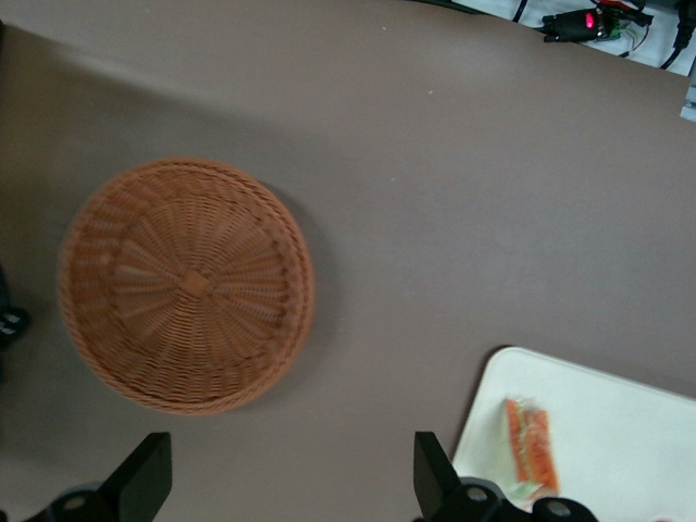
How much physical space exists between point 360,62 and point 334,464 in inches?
19.87

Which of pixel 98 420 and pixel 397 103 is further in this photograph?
pixel 98 420

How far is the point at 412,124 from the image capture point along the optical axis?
0.510 metres

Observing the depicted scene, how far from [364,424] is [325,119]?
0.385 metres

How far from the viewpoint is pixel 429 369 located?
0.533 metres

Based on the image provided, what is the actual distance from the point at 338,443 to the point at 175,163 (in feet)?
1.289

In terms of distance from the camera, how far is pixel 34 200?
52.3 cm

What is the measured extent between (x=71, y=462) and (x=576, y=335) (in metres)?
0.672

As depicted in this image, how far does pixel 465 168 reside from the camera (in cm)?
51.3

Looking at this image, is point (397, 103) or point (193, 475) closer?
point (397, 103)

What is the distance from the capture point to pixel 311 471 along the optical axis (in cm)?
54.4

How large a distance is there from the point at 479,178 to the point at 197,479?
0.526m

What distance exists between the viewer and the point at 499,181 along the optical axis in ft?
1.686

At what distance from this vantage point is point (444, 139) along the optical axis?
0.511m

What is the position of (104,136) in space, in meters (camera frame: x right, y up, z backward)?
(-0.303, 0.160, -0.516)

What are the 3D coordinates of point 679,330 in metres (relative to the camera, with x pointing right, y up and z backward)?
(0.411, -0.080, -0.524)

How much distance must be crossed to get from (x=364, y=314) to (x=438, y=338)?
0.321 ft

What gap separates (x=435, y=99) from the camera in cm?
50.8

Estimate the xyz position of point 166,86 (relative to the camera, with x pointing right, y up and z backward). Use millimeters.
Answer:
(-224, 219, -510)

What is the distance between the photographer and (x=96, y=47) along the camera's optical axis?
508mm

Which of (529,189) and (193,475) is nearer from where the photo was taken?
(529,189)
